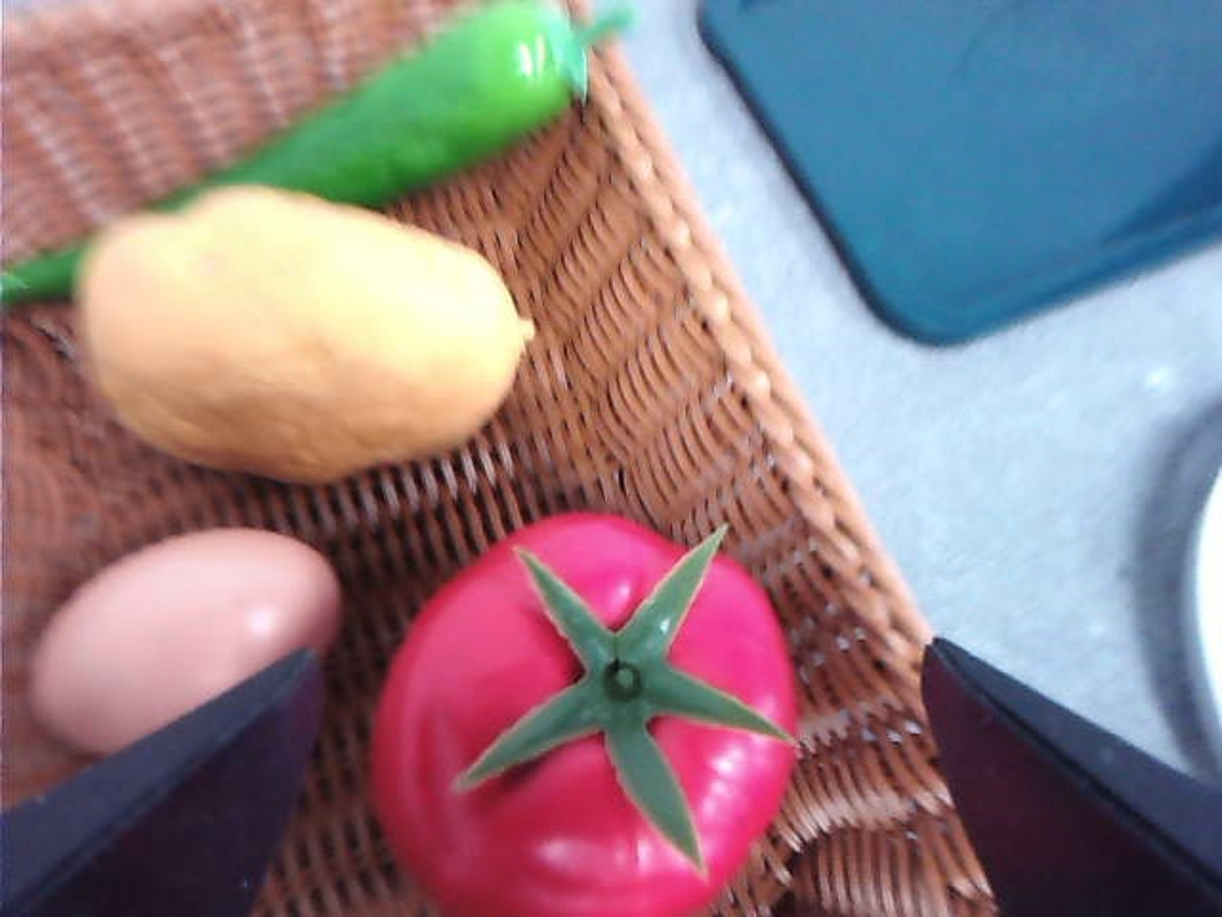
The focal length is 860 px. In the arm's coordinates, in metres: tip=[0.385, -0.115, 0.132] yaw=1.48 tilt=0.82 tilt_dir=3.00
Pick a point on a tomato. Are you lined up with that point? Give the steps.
Tomato: pixel (583, 717)
Going straight down, the gripper lands at: (623, 704)
Error right in the picture ≈ -0.007 m
Error up in the picture ≈ -0.002 m
Picture right, in the arm's axes = (cos(yaw), sin(yaw)) = (cos(1.48), sin(1.48)) = (0.091, 0.996)
Picture up, in the arm's axes = (-sin(yaw), cos(yaw)) = (-0.996, 0.091)
Move = error right × picture right + error up × picture up = -0.007 × (0.091, 0.996) + (-0.002) × (-0.996, 0.091) = (0.001, -0.007) m
Goal = tip + move = (0.385, -0.115) + (0.001, -0.007) = (0.386, -0.122) m
Length of the move = √(0.001² + (-0.007)²) = 0.007 m
Lined up (within 0.02 m)? 0.007 < 0.02, so yes
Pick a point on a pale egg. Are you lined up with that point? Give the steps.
Pale egg: pixel (178, 633)
Going straight down, the gripper lands at: (623, 704)
Error right in the picture ≈ -0.089 m
Error up in the picture ≈ 0.019 m
Picture right, in the arm's axes = (cos(yaw), sin(yaw)) = (cos(1.48), sin(1.48)) = (0.091, 0.996)
Picture up, in the arm's axes = (-sin(yaw), cos(yaw)) = (-0.996, 0.091)
Move = error right × picture right + error up × picture up = -0.089 × (0.091, 0.996) + 0.019 × (-0.996, 0.091) = (-0.027, -0.087) m
Goal = tip + move = (0.385, -0.115) + (-0.027, -0.087) = (0.358, -0.202) m
Length of the move = √((-0.027)² + (-0.087)²) = 0.091 m
Lined up (within 0.02 m)? 0.091 ≥ 0.02, so no
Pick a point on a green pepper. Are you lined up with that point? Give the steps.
Green pepper: pixel (411, 119)
Going straight down, the gripper lands at: (623, 704)
Error right in the picture ≈ -0.054 m
Error up in the picture ≈ 0.148 m
Picture right, in the arm's axes = (cos(yaw), sin(yaw)) = (cos(1.48), sin(1.48)) = (0.091, 0.996)
Picture up, in the arm's axes = (-sin(yaw), cos(yaw)) = (-0.996, 0.091)
Move = error right × picture right + error up × picture up = -0.054 × (0.091, 0.996) + 0.148 × (-0.996, 0.091) = (-0.152, -0.040) m
Goal = tip + move = (0.385, -0.115) + (-0.152, -0.040) = (0.233, -0.155) m
Length of the move = √((-0.152)² + (-0.040)²) = 0.157 m
Lined up (within 0.02 m)? 0.157 ≥ 0.02, so no
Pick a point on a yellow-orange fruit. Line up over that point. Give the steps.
Yellow-orange fruit: pixel (296, 331)
Going straight down, the gripper lands at: (623, 704)
Error right in the picture ≈ -0.068 m
Error up in the picture ≈ 0.078 m
Picture right, in the arm's axes = (cos(yaw), sin(yaw)) = (cos(1.48), sin(1.48)) = (0.091, 0.996)
Picture up, in the arm's axes = (-sin(yaw), cos(yaw)) = (-0.996, 0.091)
Move = error right × picture right + error up × picture up = -0.068 × (0.091, 0.996) + 0.078 × (-0.996, 0.091) = (-0.084, -0.061) m
Goal = tip + move = (0.385, -0.115) + (-0.084, -0.061) = (0.301, -0.176) m
Length of the move = √((-0.084)² + (-0.061)²) = 0.104 m
Lined up before moving (within 0.02 m)? 0.104 ≥ 0.02, so no
